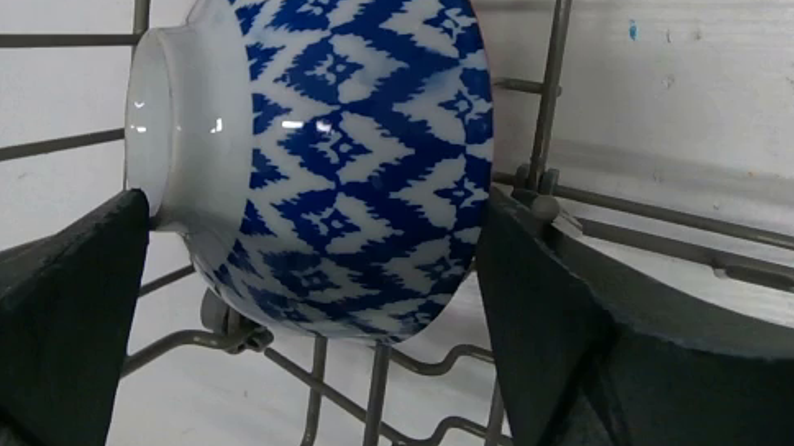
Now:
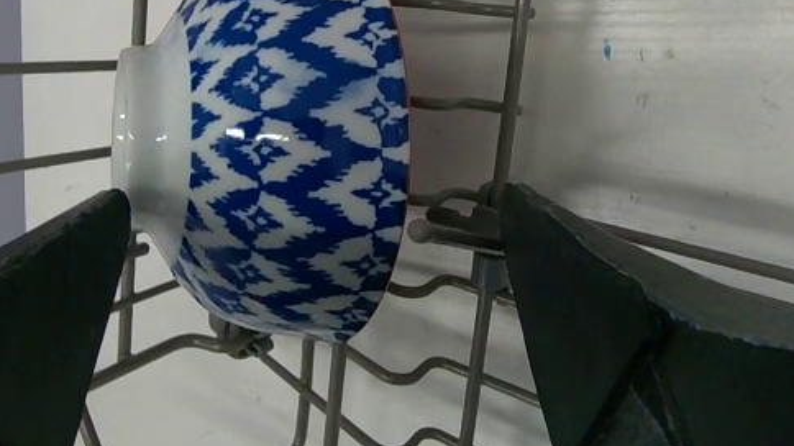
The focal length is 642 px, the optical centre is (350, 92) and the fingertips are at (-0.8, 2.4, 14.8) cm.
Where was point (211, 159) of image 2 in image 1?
[278, 157]
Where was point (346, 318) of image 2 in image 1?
[408, 322]
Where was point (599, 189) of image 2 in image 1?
[623, 170]
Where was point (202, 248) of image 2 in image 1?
[260, 253]
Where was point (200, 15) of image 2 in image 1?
out of view
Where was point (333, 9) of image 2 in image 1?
out of view
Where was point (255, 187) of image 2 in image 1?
[331, 188]
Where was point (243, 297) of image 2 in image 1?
[302, 304]
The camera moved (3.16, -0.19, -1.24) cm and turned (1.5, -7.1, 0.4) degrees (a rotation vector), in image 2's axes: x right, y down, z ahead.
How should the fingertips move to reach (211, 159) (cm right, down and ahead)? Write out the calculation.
Same point in image 1: (278, 157)
Lens distortion: small
With the camera's turn undone = (278, 157) rotated by (-1.5, 7.1, -0.4) degrees = (358, 174)
Disparity in x = 358 − 211 = 147 px
Pixels from centre = 358 − 350 = 8 px
Depth = (focal length × move right − pixels from centre × move ahead) ÷ disparity = (642 × 3.16 − 8 × (-1.24)) ÷ 147 = (2028.72 − (-9.92)) ÷ 147 = 2038.64 ÷ 147 = 13.9 cm
Right of the camera = (x − centre x) × depth ÷ focal length = (211 − 350) × 13.9 ÷ 642 = -3.0 cm
Down from the camera = (y − centre y) × depth ÷ focal length = (159 − 92) × 13.9 ÷ 642 = 1.5 cm
From the fingertips = (right, down, depth) − fingertips = (-3.0, 1.5, 13.9) − (-0.8, 2.4, 14.8) = (-2.2, -0.9, -0.9) cm
Between the fingers? maybe
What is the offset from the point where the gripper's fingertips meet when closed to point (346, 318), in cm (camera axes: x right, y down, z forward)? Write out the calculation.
Same point in image 1: (408, 322)
Lens distortion: small
With the camera's turn undone = (408, 322) rotated by (-1.5, 7.1, -0.4) degrees = (492, 345)
Disparity in x = 492 − 346 = 146 px
Pixels from centre = 492 − 350 = 142 px
Depth = (focal length × move right − pixels from centre × move ahead) ÷ disparity = (642 × 3.16 − 142 × (-1.24)) ÷ 146 = (2028.72 − (-176.08)) ÷ 146 = 2204.8 ÷ 146 = 15.1 cm
Right of the camera = (x − centre x) × depth ÷ focal length = (346 − 350) × 15.1 ÷ 642 = -0.1 cm
Down from the camera = (y − centre y) × depth ÷ focal length = (318 − 92) × 15.1 ÷ 642 = 5.3 cm
From the fingertips = (right, down, depth) − fingertips = (-0.1, 5.3, 15.1) − (-0.8, 2.4, 14.8) = (0.7, 2.9, 0.3) cm
Between the fingers? no
